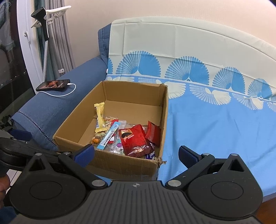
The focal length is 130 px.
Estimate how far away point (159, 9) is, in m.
0.64
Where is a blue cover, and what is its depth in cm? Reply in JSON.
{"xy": [215, 124], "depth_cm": 47.1}
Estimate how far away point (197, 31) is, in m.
0.57
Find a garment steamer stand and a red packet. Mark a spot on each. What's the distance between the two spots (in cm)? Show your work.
Garment steamer stand: pixel (45, 43), depth ≈ 59.9 cm
Red packet: pixel (135, 140), depth ≈ 36.1 cm
Offset across the image ≈ 83.0 cm
Depth offset = 59.9 − 36.1 = 23.8 cm
Distance = √(offset across the image² + depth offset²) = √(83.0² + 23.8²) = 86.3 cm
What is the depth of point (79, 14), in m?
0.74
